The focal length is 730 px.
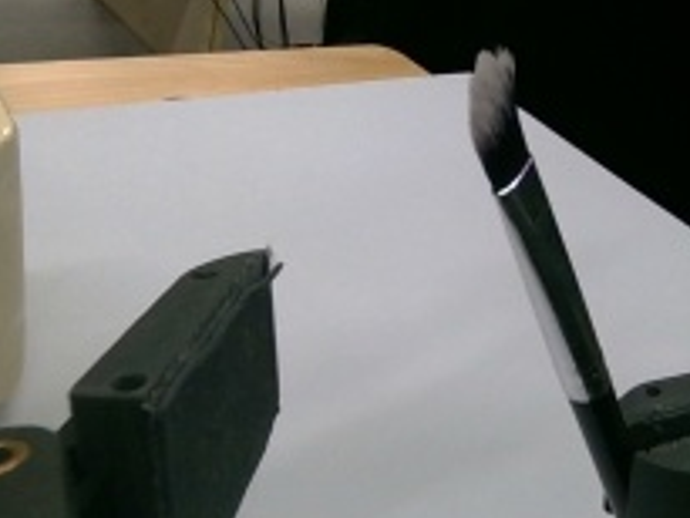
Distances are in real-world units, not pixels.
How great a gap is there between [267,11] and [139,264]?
1.644 meters

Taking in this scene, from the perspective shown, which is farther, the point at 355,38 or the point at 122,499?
the point at 355,38

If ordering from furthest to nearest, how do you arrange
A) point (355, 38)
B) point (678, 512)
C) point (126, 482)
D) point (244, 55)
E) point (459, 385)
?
point (355, 38) → point (244, 55) → point (459, 385) → point (678, 512) → point (126, 482)

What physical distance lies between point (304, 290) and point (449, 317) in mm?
72

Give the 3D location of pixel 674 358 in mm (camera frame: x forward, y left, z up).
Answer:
(371, -176, -53)

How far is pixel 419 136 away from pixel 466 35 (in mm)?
1089

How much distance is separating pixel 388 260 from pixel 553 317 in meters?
0.283

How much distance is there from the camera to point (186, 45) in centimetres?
175.8

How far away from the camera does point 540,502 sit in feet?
0.918

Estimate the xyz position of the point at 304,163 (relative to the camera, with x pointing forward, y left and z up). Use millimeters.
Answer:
(444, 23, 57)

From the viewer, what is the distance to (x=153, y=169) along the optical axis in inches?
15.90

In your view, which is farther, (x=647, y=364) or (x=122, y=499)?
(x=647, y=364)

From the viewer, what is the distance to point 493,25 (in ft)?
4.705

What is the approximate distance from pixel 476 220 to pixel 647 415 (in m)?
0.317

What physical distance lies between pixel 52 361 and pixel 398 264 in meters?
0.171

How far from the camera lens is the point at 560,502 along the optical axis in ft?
0.924

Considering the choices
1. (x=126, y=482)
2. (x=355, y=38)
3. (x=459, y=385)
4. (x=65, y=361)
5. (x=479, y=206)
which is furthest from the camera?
(x=355, y=38)

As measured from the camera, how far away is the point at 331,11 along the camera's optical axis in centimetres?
152.8

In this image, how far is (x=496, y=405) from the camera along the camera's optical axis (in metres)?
0.317

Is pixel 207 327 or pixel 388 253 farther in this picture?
pixel 388 253

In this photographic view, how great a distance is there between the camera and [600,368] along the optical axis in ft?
0.359

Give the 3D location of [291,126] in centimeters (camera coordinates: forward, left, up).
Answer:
(47.6, 3.3, 8.5)

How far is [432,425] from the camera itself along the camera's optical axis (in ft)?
0.986
